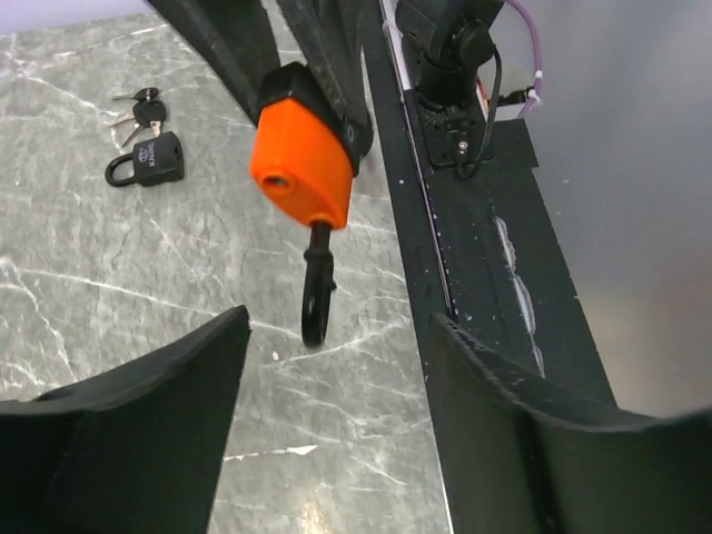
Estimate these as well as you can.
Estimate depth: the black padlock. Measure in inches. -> 18.8 inches
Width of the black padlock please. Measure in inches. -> 2.0 inches
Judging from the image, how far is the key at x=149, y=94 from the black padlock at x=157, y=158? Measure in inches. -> 4.8 inches
